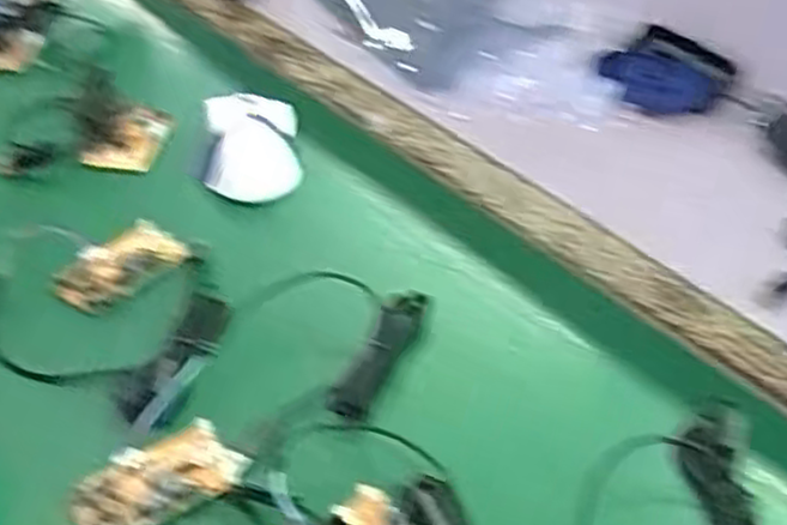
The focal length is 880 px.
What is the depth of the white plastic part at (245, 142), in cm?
68.4
